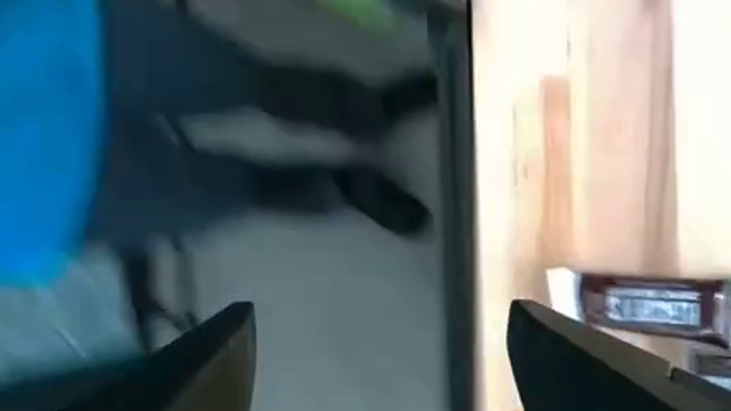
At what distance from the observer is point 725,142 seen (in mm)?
229

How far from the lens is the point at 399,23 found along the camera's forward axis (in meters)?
0.331

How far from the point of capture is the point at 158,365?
0.240 feet

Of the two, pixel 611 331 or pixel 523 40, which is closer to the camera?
pixel 611 331

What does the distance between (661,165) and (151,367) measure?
239 mm

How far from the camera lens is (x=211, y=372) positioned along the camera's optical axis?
0.076 m

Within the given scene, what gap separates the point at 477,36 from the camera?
0.981ft

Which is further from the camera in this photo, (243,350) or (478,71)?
(478,71)

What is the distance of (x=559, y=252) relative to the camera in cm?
26.9

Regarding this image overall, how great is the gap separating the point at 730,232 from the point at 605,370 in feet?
0.635

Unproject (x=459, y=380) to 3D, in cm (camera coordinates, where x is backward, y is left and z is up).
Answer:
(-30.0, -5.3, -9.9)

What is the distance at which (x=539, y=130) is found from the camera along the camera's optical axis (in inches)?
10.90

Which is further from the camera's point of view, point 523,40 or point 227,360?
point 523,40

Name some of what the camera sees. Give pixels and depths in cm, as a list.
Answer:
- loose bars (657,304): 23.3 cm

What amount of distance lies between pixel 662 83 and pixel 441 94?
0.365 feet

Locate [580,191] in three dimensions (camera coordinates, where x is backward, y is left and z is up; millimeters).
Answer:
(-264, -104, 7)

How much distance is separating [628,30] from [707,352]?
14.7 centimetres

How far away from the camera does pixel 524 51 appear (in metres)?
0.282
